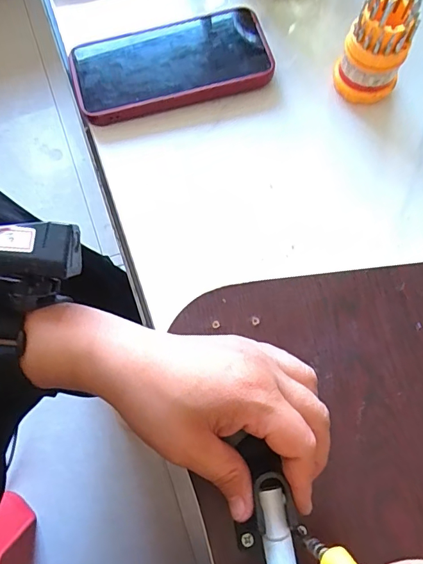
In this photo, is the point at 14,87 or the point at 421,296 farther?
the point at 14,87

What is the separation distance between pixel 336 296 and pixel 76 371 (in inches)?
6.99

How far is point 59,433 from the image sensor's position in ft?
2.34

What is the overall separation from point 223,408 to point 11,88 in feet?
3.41

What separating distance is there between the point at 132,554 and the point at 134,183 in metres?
0.57

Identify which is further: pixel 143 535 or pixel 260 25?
pixel 143 535

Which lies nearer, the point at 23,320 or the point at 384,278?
the point at 23,320

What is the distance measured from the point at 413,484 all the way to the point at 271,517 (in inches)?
3.76

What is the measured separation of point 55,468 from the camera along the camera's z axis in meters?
0.69

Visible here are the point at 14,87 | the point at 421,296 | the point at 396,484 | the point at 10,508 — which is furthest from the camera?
the point at 14,87

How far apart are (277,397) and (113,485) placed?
564 mm

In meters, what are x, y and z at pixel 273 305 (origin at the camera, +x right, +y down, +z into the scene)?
(0.042, 0.016, 0.297)

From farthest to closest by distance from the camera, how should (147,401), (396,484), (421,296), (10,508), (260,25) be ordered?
(10,508), (260,25), (421,296), (396,484), (147,401)

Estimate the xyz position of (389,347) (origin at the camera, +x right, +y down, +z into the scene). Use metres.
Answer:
(0.119, 0.044, 0.289)

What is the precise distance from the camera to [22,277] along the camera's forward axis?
0.732ft

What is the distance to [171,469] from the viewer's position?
2.237 feet

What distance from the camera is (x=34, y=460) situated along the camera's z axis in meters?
0.70

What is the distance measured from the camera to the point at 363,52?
0.34 m

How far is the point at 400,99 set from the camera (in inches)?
14.87

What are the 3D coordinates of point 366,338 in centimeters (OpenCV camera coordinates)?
(10.4, 3.8, 29.0)

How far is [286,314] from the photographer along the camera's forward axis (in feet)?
0.96

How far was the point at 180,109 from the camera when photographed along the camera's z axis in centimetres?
37.1

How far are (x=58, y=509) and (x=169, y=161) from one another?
1.926 feet
